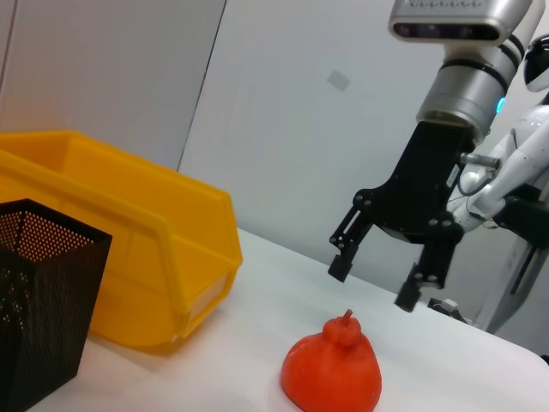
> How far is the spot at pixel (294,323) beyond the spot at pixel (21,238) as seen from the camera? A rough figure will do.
20cm
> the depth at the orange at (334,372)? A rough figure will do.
41cm
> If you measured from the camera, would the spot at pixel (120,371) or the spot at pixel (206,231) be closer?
The spot at pixel (120,371)
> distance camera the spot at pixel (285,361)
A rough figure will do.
44cm
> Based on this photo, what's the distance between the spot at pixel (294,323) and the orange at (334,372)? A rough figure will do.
16cm
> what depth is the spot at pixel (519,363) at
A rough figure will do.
67cm
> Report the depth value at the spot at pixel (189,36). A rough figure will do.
72cm
